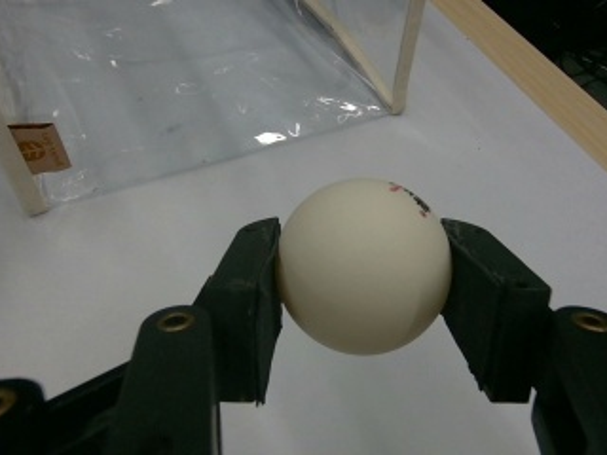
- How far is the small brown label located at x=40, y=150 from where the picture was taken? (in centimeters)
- ~20.2 cm.
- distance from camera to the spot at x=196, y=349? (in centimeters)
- ~6.3 cm.
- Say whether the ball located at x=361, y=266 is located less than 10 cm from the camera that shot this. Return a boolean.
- True
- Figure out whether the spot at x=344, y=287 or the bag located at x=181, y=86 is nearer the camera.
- The spot at x=344, y=287.
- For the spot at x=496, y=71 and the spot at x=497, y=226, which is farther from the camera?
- The spot at x=496, y=71.
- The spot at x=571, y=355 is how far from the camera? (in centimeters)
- ~5.8 cm.
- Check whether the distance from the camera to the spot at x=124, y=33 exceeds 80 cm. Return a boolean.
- False
